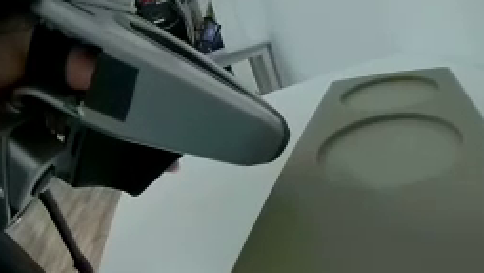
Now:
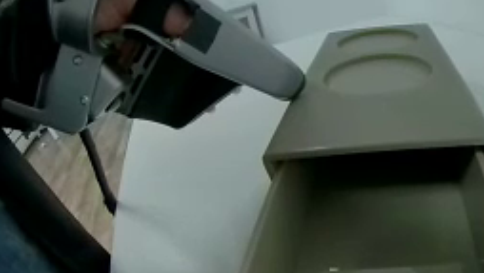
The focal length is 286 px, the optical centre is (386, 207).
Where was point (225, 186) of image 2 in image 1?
[213, 272]
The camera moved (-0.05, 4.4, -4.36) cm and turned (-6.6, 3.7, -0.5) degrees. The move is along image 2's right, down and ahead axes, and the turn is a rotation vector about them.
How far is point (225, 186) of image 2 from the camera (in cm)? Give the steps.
Match in image 1: (213, 272)
Lens distortion: too large to triangulate
Depth by eye ≈ 23.1 cm
